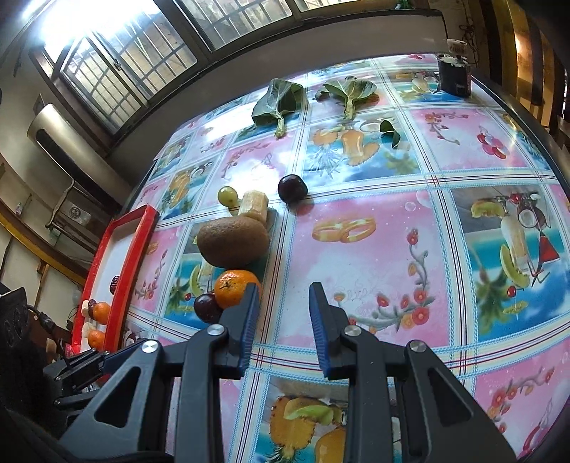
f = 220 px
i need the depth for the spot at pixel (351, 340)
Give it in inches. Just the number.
2.8
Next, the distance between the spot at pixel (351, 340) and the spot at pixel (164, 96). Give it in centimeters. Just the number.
175.0
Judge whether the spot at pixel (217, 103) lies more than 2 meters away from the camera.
No.
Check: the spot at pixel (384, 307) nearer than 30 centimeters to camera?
Yes.
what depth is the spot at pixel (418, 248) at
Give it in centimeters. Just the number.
13.8
